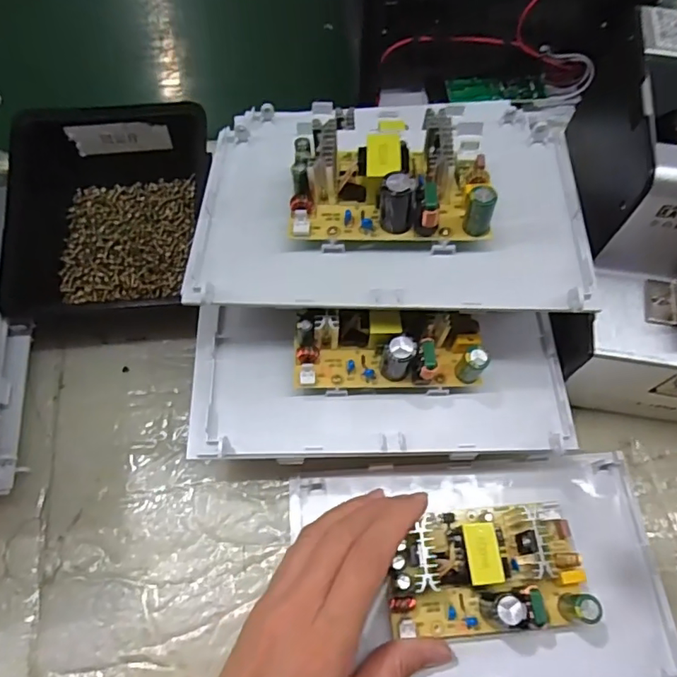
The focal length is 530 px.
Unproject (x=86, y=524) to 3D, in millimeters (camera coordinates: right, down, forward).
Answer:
(-142, 105, 301)

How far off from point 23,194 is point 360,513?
0.279 meters

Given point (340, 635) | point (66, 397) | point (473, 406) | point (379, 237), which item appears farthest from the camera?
point (66, 397)

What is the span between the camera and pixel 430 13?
1.335 feet

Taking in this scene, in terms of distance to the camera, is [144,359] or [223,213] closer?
[223,213]

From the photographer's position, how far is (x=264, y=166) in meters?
0.301

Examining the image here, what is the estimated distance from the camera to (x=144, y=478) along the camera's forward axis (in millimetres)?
312

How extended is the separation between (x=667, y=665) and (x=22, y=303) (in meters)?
0.411

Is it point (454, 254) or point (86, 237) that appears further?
point (86, 237)

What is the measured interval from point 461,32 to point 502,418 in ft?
1.021

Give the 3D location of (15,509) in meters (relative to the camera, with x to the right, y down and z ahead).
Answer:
(-0.183, 0.097, 0.302)

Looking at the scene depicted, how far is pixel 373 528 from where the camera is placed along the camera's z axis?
255 millimetres

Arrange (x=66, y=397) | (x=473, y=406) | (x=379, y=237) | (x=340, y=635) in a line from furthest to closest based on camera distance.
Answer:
(x=66, y=397)
(x=473, y=406)
(x=379, y=237)
(x=340, y=635)

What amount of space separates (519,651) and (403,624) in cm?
6.5

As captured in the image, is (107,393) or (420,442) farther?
(107,393)

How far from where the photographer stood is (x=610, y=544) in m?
0.299

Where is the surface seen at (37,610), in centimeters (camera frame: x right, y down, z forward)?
(-15.9, 14.4, 28.2)

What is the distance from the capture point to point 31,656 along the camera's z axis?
0.896 ft

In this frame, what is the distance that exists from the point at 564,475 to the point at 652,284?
11.9 cm

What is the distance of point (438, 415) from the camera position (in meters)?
0.287

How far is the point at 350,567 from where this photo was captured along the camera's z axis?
0.801 feet

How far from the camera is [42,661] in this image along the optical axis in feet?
0.893

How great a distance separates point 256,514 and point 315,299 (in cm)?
13.2
